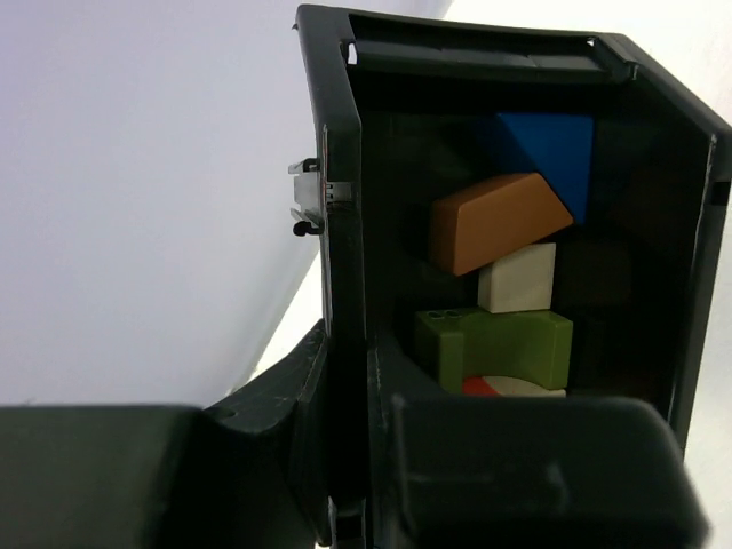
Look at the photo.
Ranking the blue triangular wooden wedge seen at (549,149) and the black square plastic tray seen at (334,183) by depth, the farther comes out as the blue triangular wooden wedge.
Ranking point (348,217) and the pale tan wooden cube seen at (520,278) by depth, the farther comes out as the pale tan wooden cube seen at (520,278).
Ranking point (241,45) and the tilted brown-tan wooden cube seen at (498,223) by depth, the farther comes out as point (241,45).
Ranking point (589,221) and point (177,223) by depth, the farther comes out as point (177,223).
